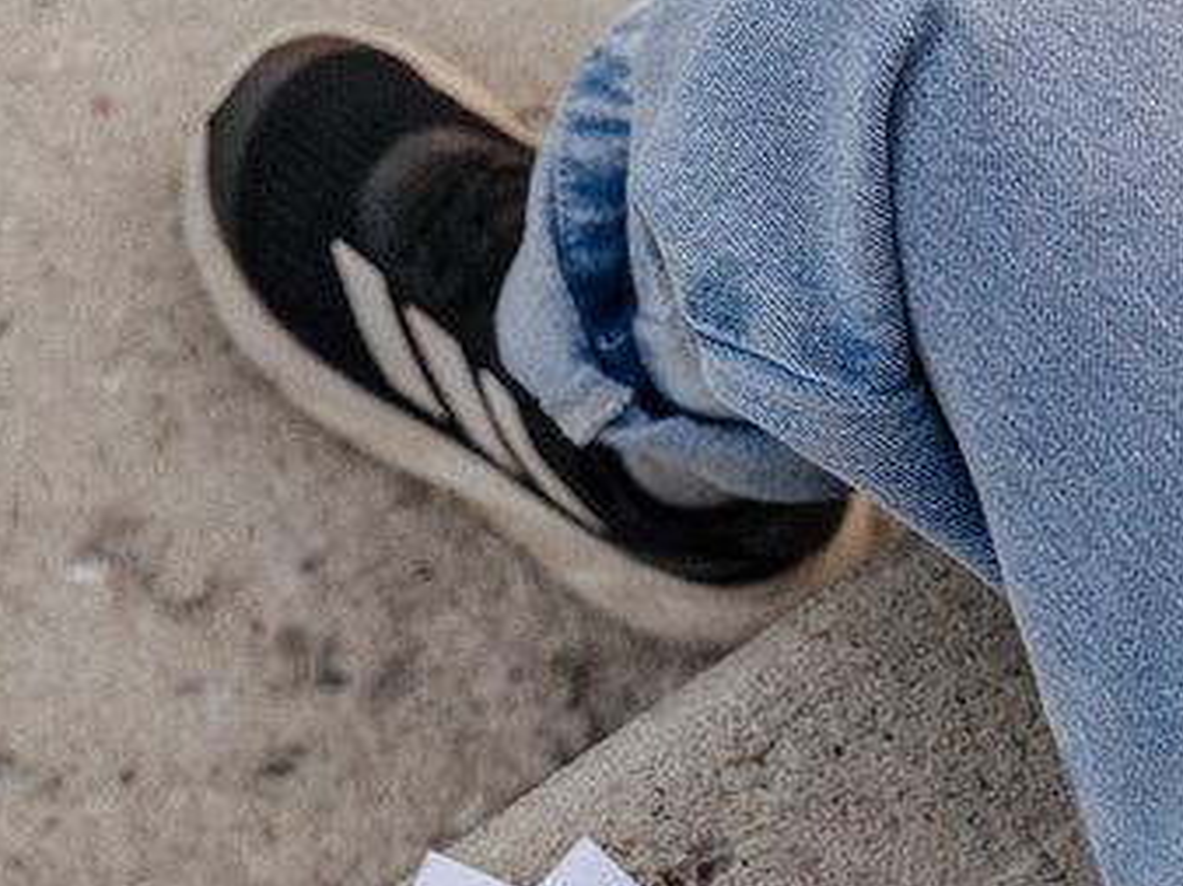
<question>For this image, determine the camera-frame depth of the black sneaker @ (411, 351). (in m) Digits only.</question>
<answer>0.815</answer>
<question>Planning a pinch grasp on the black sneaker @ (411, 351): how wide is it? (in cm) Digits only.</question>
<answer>9.1</answer>
